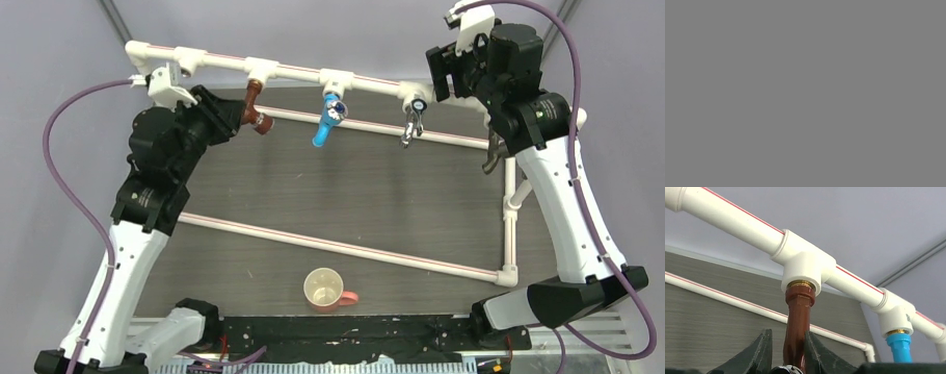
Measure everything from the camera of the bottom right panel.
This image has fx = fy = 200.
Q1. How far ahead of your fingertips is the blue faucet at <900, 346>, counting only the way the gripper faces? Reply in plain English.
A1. Looks like 0.038 m.

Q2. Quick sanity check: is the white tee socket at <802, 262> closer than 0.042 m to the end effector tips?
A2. No

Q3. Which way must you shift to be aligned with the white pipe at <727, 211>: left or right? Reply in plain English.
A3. Going by the photo, left.

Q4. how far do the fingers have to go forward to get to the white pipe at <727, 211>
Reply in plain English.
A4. Around 0.090 m forward.

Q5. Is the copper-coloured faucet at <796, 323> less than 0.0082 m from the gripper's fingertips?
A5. No

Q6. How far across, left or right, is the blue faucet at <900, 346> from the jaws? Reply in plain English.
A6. Around 0.133 m right.

